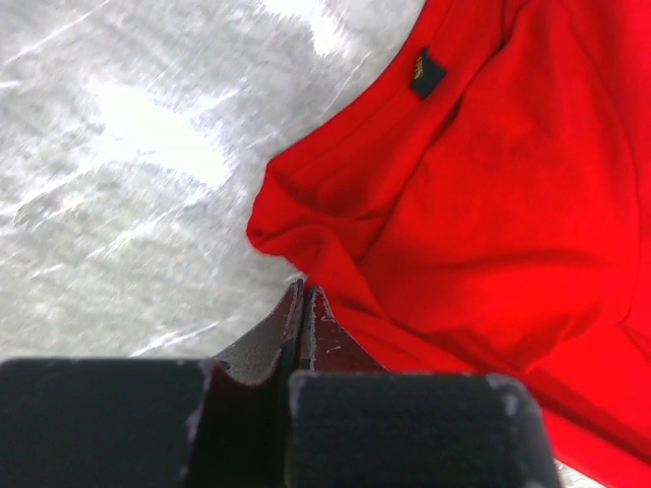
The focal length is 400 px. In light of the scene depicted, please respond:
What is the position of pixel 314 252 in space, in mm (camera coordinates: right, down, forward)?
(-5, 3, 212)

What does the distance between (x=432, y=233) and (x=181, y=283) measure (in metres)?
0.14

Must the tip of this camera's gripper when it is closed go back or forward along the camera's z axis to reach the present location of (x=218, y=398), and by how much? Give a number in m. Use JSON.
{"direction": "back", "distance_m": 0.109}

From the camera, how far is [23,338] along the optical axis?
0.23 m

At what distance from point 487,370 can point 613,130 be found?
15.6 centimetres

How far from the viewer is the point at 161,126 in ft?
0.60

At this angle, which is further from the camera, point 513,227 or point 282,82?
point 513,227

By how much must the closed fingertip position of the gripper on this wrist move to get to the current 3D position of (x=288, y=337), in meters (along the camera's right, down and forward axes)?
(-0.002, 0.004, -0.056)

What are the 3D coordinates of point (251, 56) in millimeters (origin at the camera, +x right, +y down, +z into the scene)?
(-32, -83, 174)

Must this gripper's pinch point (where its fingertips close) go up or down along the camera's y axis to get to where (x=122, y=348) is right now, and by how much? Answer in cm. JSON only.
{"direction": "down", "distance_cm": 4.3}

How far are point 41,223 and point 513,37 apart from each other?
239 millimetres

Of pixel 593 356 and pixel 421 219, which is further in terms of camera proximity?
pixel 593 356

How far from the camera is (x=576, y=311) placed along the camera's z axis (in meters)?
0.25

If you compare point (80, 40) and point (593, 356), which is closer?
point (80, 40)

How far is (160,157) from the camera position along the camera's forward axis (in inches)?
7.44

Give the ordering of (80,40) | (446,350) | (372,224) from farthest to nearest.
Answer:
(446,350), (372,224), (80,40)

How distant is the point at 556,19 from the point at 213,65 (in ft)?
0.49

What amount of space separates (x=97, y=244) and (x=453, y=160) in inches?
7.39

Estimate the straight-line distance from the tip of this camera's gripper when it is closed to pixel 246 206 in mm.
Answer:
75

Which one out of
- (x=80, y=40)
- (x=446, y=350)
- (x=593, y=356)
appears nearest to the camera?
(x=80, y=40)

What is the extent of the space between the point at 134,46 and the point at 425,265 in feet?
0.58

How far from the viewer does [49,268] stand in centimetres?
20.9

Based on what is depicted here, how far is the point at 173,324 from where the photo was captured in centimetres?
23.2

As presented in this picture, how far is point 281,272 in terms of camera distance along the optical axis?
0.22 metres

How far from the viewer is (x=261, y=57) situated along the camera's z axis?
0.572ft

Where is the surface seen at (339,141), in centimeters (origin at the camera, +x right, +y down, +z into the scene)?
(0.7, -5.0, 19.2)

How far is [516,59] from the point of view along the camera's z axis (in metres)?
0.17
